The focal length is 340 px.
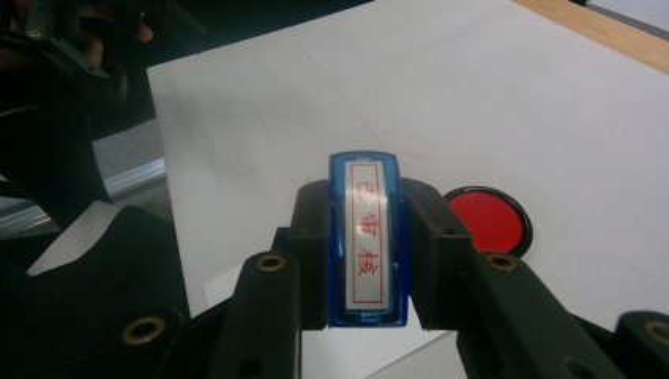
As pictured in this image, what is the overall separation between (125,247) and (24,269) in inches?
4.30

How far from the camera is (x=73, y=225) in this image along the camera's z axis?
0.368 m

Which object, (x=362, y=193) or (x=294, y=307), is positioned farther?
(x=362, y=193)

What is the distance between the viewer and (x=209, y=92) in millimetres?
411

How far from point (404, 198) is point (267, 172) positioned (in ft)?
0.789

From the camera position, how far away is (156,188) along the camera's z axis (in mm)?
1234

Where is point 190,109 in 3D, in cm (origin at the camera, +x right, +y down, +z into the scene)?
(-16.4, -9.2, 39.2)

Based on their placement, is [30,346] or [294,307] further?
[30,346]

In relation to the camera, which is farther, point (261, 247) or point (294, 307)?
point (261, 247)

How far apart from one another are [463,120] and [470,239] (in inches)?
11.44

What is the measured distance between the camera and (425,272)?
0.079 m

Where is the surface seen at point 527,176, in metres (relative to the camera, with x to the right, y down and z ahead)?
(0.164, -0.012, 0.287)

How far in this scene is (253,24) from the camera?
1.774ft

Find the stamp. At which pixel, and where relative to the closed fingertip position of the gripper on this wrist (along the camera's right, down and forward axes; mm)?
(368, 236), offset (0, 4, -23)

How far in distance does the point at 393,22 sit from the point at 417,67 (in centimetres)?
10.9

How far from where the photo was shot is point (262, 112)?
377mm

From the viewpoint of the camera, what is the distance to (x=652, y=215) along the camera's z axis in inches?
9.89

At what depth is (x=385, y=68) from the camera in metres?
0.405
